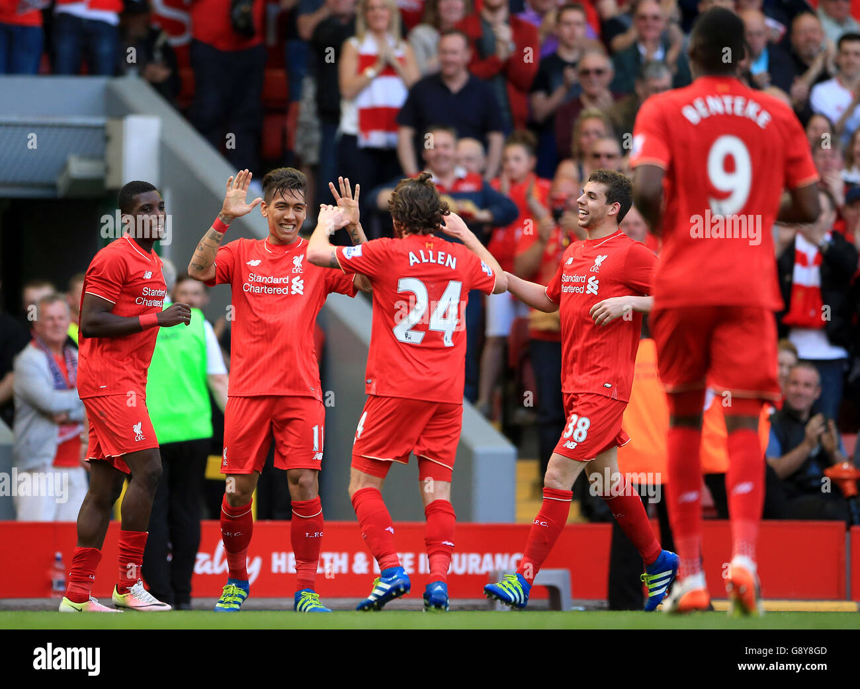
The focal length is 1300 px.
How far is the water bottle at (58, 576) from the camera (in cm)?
964.1
